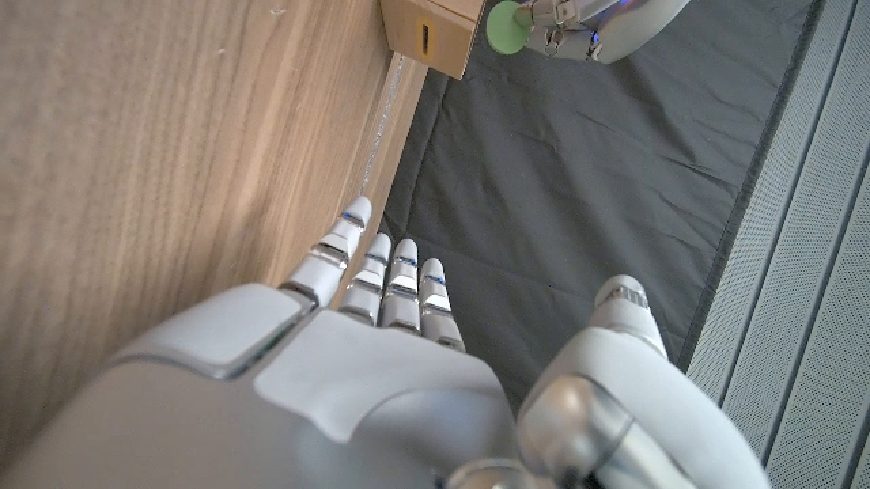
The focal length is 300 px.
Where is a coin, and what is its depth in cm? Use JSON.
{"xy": [506, 22], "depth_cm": 30.0}
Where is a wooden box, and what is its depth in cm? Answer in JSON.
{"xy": [428, 31], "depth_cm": 29.0}
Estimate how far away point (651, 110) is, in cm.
71.5
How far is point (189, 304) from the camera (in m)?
0.154
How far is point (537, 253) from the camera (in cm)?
71.7
